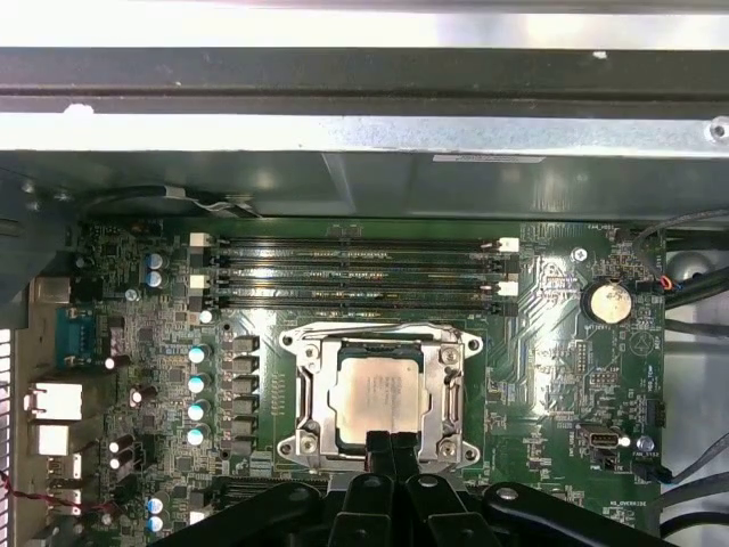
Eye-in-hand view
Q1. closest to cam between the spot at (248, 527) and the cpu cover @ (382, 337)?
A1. The spot at (248, 527)

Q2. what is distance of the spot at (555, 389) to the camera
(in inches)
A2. Around 8.9 inches

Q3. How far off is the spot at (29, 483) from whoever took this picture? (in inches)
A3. Around 8.1 inches

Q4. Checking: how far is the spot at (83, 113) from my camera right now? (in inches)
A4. Around 3.3 inches

